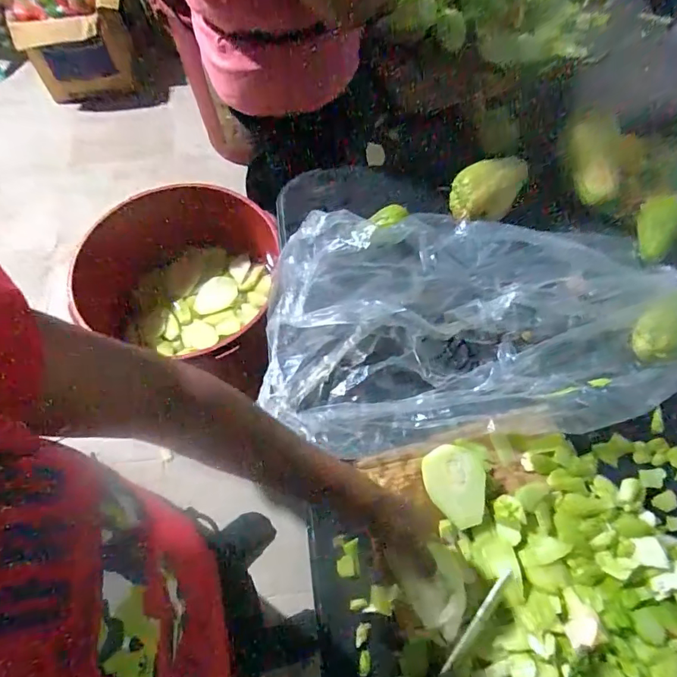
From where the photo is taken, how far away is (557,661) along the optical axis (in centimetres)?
45.1

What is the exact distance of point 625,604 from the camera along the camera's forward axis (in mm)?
481

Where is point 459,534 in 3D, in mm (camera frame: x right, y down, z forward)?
(150, 243, 549)

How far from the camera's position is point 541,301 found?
0.617 meters

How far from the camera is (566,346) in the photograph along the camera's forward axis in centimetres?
62.3

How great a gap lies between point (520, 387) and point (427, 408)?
0.429 ft

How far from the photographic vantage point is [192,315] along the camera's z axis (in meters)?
1.154

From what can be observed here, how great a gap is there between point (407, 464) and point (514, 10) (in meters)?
1.089

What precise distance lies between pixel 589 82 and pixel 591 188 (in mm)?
467

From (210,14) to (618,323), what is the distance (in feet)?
2.608

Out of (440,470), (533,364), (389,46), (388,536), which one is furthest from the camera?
(389,46)

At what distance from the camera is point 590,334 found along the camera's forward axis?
0.626 meters

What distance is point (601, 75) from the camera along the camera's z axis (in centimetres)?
103.2

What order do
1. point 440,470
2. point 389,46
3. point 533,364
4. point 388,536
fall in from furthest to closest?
point 389,46 > point 533,364 > point 440,470 > point 388,536

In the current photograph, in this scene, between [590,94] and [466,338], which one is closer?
[466,338]

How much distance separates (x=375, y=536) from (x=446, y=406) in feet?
0.665

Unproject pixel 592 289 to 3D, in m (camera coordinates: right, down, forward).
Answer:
(0.365, -0.069, 0.653)

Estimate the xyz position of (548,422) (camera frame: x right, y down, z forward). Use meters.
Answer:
(0.279, 0.112, 0.595)

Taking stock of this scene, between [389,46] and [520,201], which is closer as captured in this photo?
[520,201]

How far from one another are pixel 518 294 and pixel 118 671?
1.913ft

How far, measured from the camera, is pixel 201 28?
81.3cm

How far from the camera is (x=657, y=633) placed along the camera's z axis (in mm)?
463

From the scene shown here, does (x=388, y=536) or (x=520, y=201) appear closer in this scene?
(x=388, y=536)
